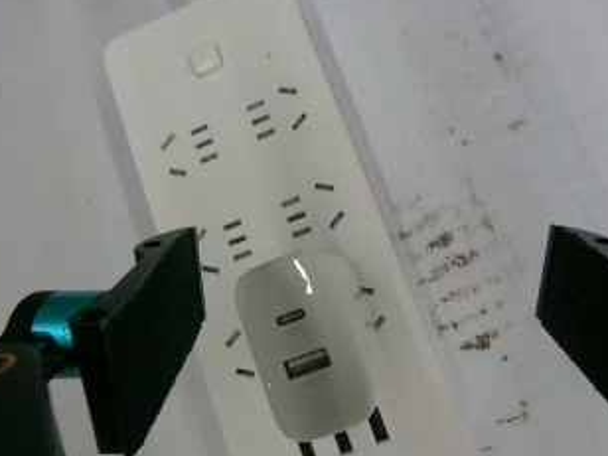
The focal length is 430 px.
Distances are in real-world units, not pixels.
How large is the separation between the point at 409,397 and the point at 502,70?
14.5 cm

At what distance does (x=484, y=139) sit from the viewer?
18.4 cm

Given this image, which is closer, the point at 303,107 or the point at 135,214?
the point at 303,107

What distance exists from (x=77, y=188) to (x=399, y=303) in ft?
0.543

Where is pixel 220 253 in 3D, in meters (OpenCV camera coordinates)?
(-0.033, 0.010, 0.171)

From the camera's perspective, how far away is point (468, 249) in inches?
7.13

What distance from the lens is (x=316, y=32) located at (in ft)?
0.664

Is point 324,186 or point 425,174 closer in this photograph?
point 324,186

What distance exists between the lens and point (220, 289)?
0.557 feet

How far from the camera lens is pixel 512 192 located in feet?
0.591

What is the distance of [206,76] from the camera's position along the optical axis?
17.8 centimetres

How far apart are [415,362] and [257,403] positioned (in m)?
0.061

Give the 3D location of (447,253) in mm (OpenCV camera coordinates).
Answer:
(62, 11, 183)

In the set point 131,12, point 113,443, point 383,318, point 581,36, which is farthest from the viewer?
point 131,12

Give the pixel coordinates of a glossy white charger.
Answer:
(312, 344)

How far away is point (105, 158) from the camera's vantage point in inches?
8.50

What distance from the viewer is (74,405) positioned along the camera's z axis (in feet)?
0.681

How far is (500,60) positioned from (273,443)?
18.6 centimetres
